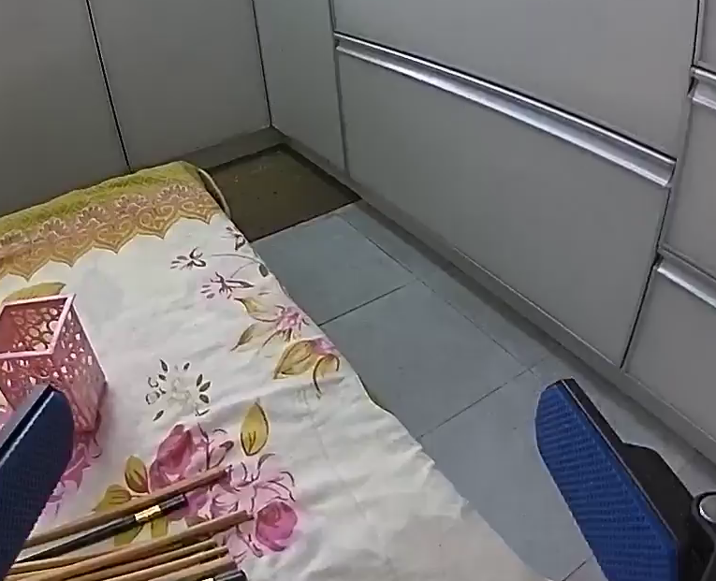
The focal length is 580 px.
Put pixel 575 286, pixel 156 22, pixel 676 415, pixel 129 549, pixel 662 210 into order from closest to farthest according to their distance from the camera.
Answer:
pixel 129 549 → pixel 662 210 → pixel 676 415 → pixel 575 286 → pixel 156 22

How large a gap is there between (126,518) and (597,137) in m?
0.632

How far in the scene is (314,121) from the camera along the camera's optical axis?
1272 mm

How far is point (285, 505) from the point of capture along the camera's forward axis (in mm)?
395

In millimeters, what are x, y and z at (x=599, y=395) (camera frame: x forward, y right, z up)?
(830, 374, -167)

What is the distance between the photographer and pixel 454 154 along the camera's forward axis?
2.941ft

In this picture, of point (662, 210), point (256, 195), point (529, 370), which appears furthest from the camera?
point (256, 195)

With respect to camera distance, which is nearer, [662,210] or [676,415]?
[662,210]

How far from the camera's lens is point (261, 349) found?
1.712 feet

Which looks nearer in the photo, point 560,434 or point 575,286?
point 560,434

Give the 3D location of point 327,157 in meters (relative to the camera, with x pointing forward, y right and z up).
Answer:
(1.298, -0.069, 0.304)

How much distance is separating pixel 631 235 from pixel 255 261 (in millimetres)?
451

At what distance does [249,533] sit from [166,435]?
12.1cm

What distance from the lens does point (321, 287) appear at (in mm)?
1089

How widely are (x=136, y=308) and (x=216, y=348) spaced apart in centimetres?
12.2

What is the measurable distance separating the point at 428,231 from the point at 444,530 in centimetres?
75.9

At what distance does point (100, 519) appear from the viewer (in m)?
0.381

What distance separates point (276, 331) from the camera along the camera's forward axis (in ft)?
1.776

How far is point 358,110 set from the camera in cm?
108.8

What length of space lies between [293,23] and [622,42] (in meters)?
0.817

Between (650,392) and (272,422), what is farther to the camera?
(650,392)

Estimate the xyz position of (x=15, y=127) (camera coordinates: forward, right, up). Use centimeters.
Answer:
(110.8, -77.7, 35.8)

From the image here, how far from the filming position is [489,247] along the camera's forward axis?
36.14 inches
